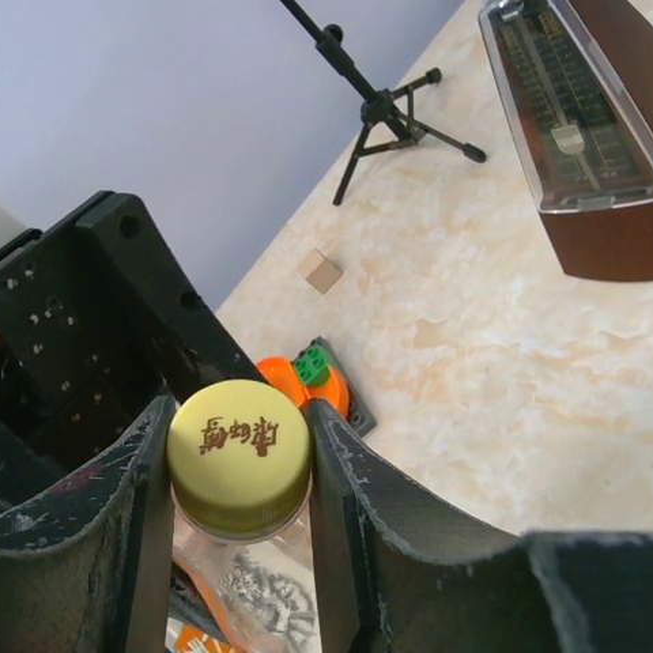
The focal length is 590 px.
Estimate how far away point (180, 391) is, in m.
0.21
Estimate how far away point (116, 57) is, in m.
0.67
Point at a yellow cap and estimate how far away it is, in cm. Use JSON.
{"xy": [240, 436], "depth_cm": 11.7}
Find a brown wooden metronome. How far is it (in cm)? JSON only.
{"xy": [629, 143], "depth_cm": 31.5}
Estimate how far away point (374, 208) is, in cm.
63.6
